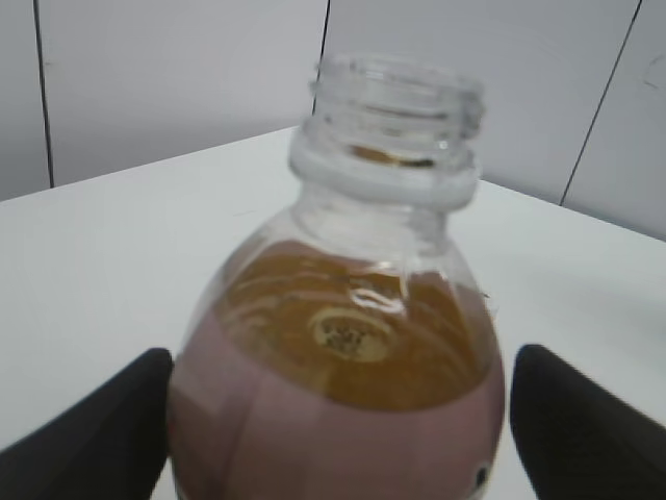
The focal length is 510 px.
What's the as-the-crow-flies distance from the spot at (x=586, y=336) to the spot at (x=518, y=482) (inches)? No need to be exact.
7
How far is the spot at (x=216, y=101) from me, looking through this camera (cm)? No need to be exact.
69
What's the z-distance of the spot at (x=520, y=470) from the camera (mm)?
282
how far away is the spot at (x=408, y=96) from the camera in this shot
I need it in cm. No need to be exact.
74
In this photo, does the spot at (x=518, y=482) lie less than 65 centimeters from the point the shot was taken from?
yes
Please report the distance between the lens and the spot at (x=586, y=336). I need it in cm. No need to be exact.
41
